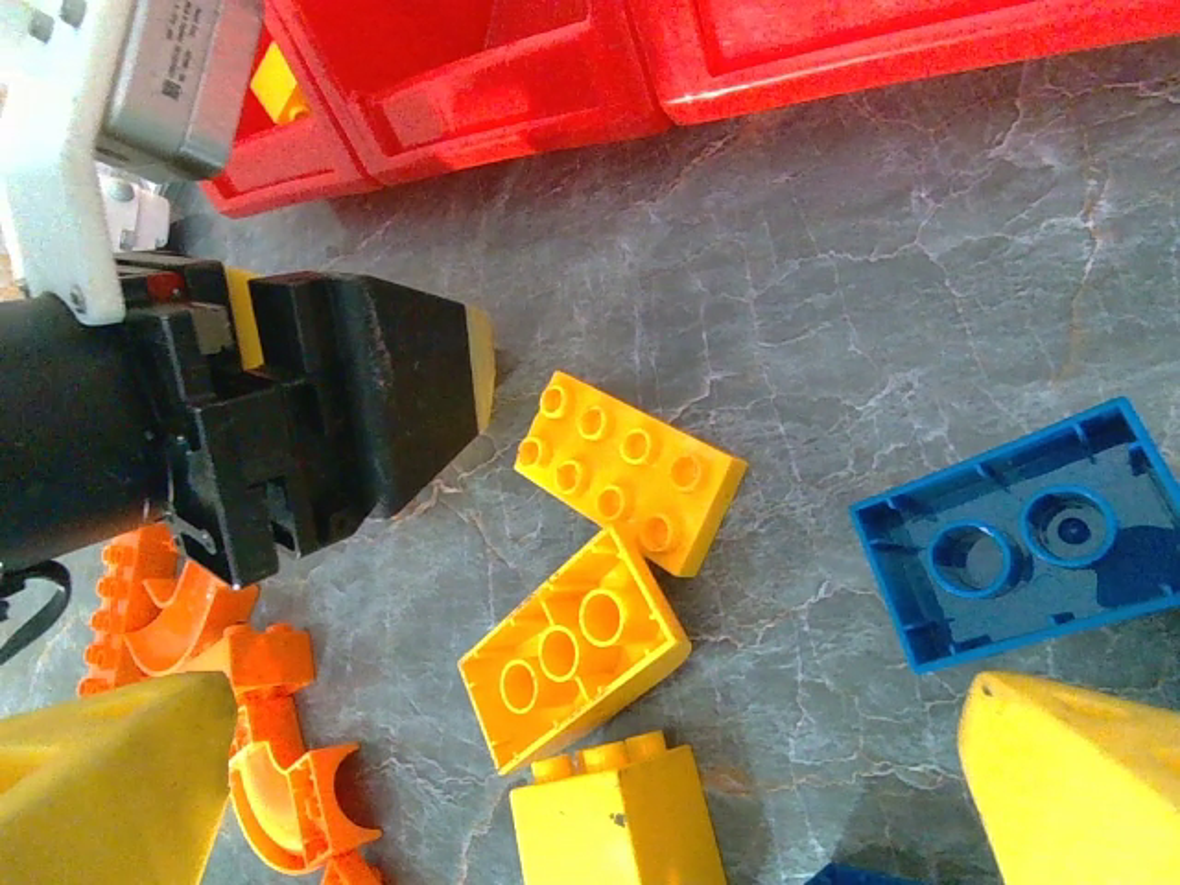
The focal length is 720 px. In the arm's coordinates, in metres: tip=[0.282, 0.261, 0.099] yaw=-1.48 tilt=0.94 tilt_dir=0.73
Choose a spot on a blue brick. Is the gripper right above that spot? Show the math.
Blue brick: at (1042, 539)
Where the gripper would land: (838, 673)
Error right in the image ≈ 0.044 m
Error up in the image ≈ 0.024 m
Image right, in the arm's axes = (cos(yaw), sin(yaw)) = (cos(-1.48), sin(-1.48)) = (0.091, -0.996)
Image up, in the arm's axes = (-sin(yaw), cos(yaw)) = (0.996, 0.091)
Move = error right × image right + error up × image up = 0.044 × (0.091, -0.996) + 0.024 × (0.996, 0.091) = (0.028, -0.042) m
Goal = tip + move = (0.282, 0.261) + (0.028, -0.042) = (0.310, 0.219) m
Distance to move = √(0.028² + (-0.042)²) = 0.050 m
Lined up (within 0.02 m)? 0.050 ≥ 0.02, so no
